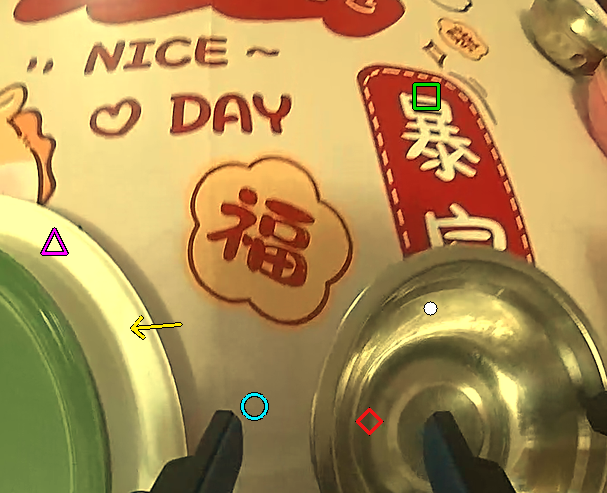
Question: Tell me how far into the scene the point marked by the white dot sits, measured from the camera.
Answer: approximately 18.1 cm

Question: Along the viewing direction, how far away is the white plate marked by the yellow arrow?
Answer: approximately 16.0 cm

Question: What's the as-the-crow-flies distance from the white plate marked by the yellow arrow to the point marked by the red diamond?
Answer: approximately 10.8 cm

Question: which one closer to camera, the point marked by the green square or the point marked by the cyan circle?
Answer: the point marked by the cyan circle

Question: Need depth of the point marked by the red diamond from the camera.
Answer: approximately 17.6 cm

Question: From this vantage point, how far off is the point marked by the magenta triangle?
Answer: approximately 16.7 cm

